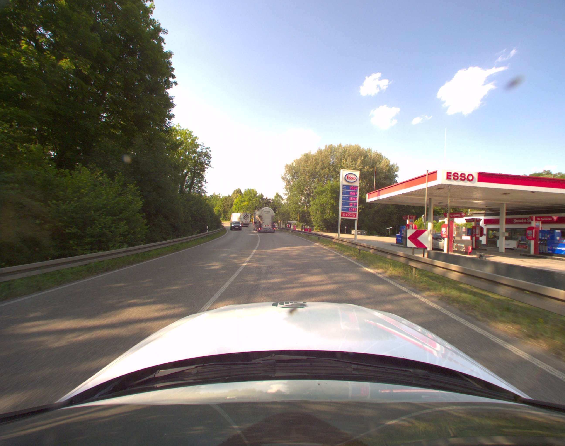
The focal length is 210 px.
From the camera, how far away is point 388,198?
69.2 feet

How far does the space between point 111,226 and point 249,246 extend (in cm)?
711

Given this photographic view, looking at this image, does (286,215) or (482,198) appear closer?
(482,198)

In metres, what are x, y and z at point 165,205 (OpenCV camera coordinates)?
(-9.10, -1.18, 15.85)

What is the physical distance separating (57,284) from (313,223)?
196 ft

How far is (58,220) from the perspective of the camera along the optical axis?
25.0 feet

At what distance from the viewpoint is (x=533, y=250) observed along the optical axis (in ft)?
55.0

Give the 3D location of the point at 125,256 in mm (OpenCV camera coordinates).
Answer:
(-6170, 1326, 8111)

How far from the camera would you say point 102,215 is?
27.9 feet

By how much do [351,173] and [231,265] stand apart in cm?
1567

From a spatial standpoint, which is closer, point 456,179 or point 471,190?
point 456,179

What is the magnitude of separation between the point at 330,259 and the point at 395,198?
15.9 metres

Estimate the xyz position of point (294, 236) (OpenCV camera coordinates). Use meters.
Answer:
(0.95, 1.62, 24.09)

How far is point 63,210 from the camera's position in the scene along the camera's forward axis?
26.1 feet

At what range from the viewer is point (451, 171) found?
13.4 meters

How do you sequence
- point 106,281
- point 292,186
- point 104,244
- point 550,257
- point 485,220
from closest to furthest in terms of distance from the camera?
1. point 106,281
2. point 104,244
3. point 550,257
4. point 485,220
5. point 292,186

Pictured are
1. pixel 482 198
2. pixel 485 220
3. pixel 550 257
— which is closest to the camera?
pixel 550 257

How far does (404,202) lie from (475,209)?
8.70 meters

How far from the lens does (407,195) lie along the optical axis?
715 inches

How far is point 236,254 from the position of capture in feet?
33.8

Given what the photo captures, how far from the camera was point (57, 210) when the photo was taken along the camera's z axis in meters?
7.42

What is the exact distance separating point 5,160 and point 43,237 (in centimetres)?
401
